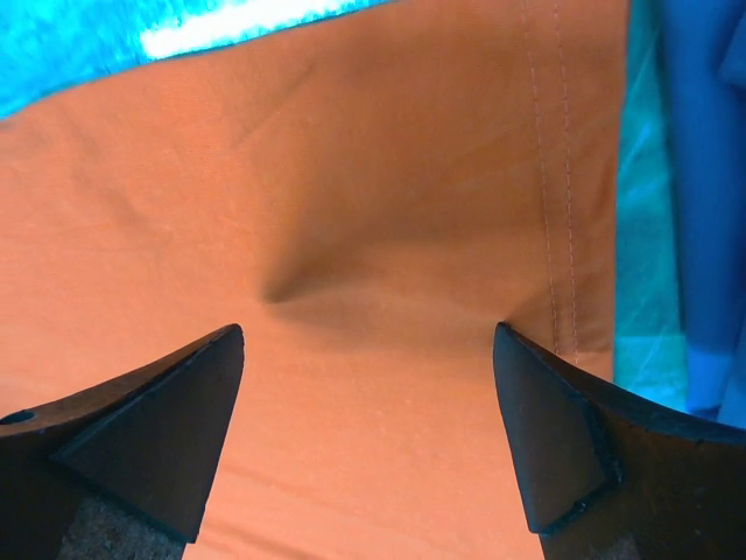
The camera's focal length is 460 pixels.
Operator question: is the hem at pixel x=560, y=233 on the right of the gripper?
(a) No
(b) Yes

b

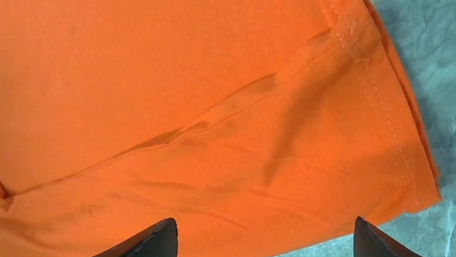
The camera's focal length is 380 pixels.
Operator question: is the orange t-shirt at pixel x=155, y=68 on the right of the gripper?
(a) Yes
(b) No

b

